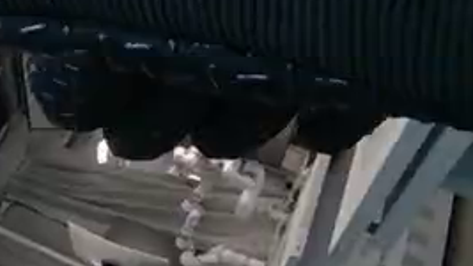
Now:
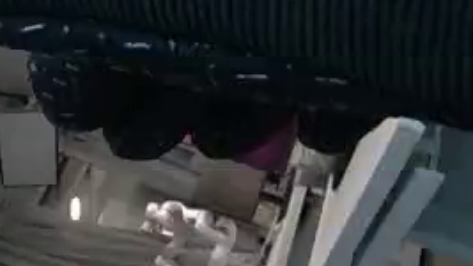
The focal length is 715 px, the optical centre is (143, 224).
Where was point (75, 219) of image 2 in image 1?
[102, 162]
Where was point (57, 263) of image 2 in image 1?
[84, 206]
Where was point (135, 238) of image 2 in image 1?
[162, 182]
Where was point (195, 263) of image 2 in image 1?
[222, 208]
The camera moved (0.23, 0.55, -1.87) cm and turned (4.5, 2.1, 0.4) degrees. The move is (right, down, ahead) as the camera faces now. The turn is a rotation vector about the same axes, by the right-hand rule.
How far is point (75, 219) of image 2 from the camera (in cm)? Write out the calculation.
In image 1: (102, 162)
Lens distortion: small
Without the rotation = (102, 162) rotated by (-4.5, -2.1, -0.4) degrees = (76, 219)
Disparity in x = 76 − 75 = 1 px, too small to triangulate
Depth ≈ 494.9 cm
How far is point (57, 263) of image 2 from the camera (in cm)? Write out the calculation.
In image 1: (84, 206)
Lens distortion: small
Without the rotation = (84, 206) rotated by (-4.5, -2.1, -0.4) degrees = (57, 263)
Disparity in x = 57 − 57 = 0 px, too small to triangulate
Depth ≈ 485.1 cm
